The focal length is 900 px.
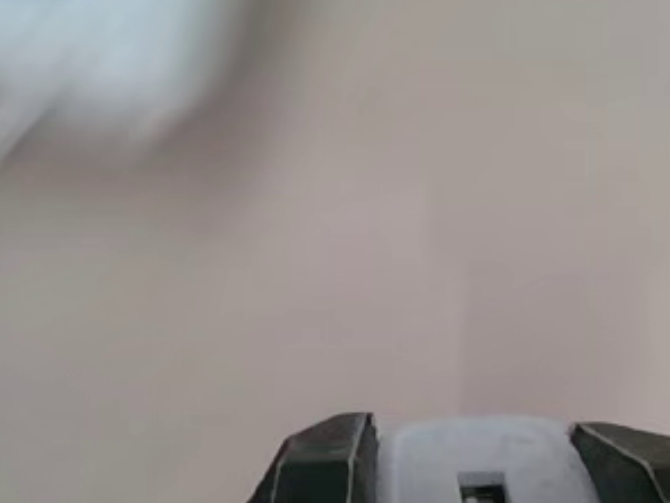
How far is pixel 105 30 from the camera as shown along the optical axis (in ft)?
0.415

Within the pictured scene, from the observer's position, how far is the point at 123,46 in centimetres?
12.7

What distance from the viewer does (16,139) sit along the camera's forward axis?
126 mm

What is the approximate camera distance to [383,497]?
0.083 m

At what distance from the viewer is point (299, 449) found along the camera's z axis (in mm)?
82

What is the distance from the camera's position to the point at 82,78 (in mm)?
127

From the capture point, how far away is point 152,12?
0.128 m
